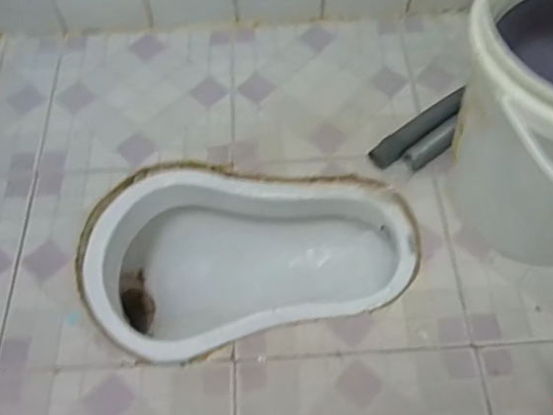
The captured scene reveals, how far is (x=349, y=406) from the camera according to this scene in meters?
0.652

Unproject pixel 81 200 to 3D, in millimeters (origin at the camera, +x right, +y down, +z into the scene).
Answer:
(-283, -11, 808)

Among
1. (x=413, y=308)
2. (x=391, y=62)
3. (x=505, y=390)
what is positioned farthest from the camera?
(x=391, y=62)

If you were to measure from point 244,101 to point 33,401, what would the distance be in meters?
0.523

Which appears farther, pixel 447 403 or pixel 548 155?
pixel 447 403

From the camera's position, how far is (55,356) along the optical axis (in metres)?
0.692

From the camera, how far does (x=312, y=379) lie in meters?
0.669

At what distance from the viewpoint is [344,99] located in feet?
2.955

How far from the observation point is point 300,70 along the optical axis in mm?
931

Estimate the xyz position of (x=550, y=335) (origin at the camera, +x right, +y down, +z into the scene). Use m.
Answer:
(0.338, 0.157, 0.677)

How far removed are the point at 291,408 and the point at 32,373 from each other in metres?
0.318

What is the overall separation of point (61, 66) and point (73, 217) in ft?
0.983

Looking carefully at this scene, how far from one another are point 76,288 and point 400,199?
46.4 cm

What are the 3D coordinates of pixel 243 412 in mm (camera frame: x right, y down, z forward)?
(-39, 243, 656)

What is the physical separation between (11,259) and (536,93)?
0.674 m

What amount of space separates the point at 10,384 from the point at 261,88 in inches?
21.98

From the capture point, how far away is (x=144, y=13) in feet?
3.147

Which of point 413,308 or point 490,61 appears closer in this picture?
point 490,61

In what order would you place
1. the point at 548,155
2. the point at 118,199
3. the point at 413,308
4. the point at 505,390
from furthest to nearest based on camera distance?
the point at 118,199 → the point at 413,308 → the point at 505,390 → the point at 548,155

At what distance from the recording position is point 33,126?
871 mm

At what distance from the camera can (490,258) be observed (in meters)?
0.746

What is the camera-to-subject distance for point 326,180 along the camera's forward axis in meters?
0.822

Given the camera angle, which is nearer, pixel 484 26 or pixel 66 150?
pixel 484 26
